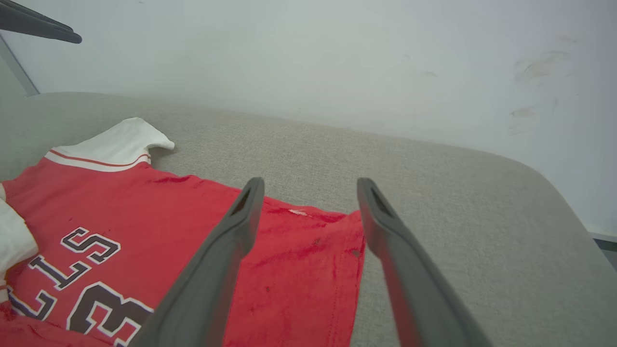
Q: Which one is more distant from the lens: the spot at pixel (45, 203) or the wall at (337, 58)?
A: wall at (337, 58)
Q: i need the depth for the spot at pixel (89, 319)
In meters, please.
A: 0.182
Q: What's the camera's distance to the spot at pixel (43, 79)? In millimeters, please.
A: 768
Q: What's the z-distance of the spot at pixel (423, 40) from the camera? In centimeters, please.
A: 43.7
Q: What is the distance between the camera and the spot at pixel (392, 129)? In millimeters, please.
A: 565
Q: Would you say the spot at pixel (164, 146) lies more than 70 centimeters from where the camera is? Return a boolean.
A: False
